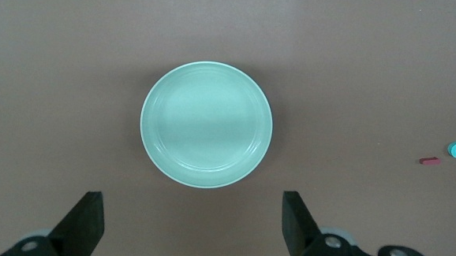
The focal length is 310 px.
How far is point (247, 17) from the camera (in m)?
0.458
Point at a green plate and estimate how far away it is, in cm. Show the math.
Pixel: (206, 116)
Endpoints: (140, 124), (271, 124)
Span in pixels = 271 - 140 = 131 px
Real span ≈ 19.8 cm
Depth = focal length × real span / span in pixels = 310 × 19.8 / 131 = 46.9 cm
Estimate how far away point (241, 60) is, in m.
0.468
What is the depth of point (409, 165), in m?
0.491
